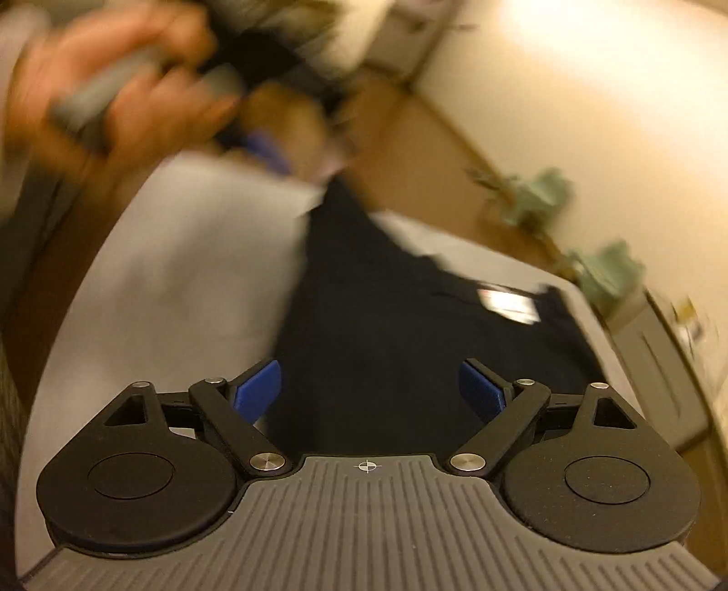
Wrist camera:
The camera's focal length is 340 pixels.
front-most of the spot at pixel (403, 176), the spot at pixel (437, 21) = The spot at pixel (403, 176).
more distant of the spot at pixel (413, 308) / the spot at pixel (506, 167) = The spot at pixel (506, 167).
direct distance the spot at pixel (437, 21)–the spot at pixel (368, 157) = 12 ft.
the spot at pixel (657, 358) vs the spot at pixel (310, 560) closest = The spot at pixel (310, 560).
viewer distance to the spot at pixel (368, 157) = 6 ft.
